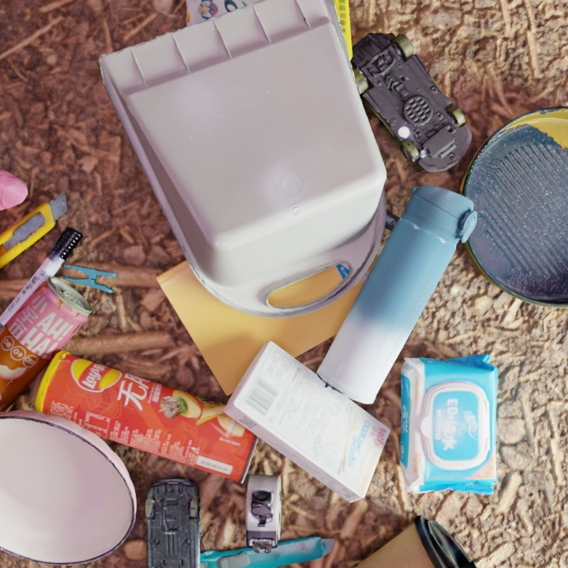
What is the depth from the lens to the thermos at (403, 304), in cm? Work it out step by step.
Opposite edges: (452, 191), (343, 394)
Actual size across the line of sight ≈ 22.3 cm
Size in pixels = √((452 − 343)² + (394 − 191)²) = 230 px
Focal length ≈ 720 px
Depth = focal length × actual size ÷ size in pixels = 720 × 22.3 ÷ 230 = 69.8 cm
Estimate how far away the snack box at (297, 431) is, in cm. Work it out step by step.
Opposite edges: (245, 373), (375, 469)
Actual size across the line of sight ≈ 15.9 cm
Size in pixels = √((375 − 245)² + (469 − 373)²) = 162 px
Depth = focal length × actual size ÷ size in pixels = 720 × 15.9 ÷ 162 = 70.7 cm
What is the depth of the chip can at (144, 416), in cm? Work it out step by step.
Opposite edges: (40, 379), (253, 453)
Actual size across the line of sight ≈ 22.3 cm
Size in pixels = √((253 − 40)² + (453 − 379)²) = 225 px
Depth = focal length × actual size ÷ size in pixels = 720 × 22.3 ÷ 225 = 71.4 cm
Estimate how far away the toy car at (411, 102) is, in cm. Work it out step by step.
Opposite edges: (362, 38), (456, 164)
Actual size across the line of sight ≈ 15.7 cm
Size in pixels = √((456 − 362)² + (164 − 38)²) = 157 px
Depth = focal length × actual size ÷ size in pixels = 720 × 15.7 ÷ 157 = 72.0 cm
